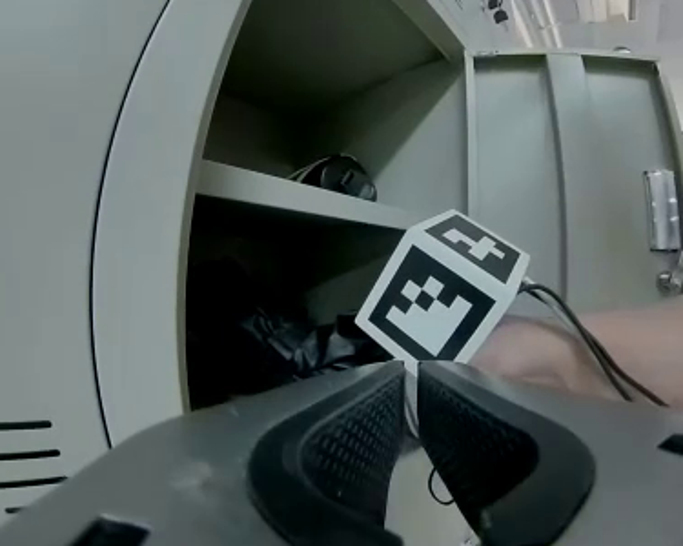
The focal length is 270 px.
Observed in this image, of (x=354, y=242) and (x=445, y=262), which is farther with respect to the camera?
(x=354, y=242)

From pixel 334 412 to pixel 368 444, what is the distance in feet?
0.08

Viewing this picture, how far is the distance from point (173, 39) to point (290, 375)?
24.3 cm

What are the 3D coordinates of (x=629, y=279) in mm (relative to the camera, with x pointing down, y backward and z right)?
(19, -187, 286)

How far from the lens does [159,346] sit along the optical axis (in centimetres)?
9.7

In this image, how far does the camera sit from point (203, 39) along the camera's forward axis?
0.288 feet

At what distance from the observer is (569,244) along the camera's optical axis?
211 mm

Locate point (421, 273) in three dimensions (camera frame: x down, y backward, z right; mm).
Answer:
(1, -136, 40)

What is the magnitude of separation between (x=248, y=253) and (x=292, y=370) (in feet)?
1.10

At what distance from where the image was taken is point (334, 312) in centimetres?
45.8

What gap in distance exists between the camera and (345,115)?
0.44 metres

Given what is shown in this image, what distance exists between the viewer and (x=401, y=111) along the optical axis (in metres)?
0.34

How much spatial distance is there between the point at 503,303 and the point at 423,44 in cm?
31.4

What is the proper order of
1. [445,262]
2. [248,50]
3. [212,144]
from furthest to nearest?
[212,144], [248,50], [445,262]

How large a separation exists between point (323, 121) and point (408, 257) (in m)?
0.46

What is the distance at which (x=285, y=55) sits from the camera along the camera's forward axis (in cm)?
31.8

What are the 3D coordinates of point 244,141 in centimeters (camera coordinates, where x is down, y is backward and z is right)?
(-24.5, -49.2, -19.4)

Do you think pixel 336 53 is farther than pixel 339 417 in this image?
Yes

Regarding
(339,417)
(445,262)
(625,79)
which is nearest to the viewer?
(339,417)

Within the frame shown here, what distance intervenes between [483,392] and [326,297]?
39.9 centimetres

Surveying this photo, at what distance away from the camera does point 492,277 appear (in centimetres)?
11.8

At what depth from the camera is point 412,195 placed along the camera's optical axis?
1.103ft

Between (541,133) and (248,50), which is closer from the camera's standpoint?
(541,133)
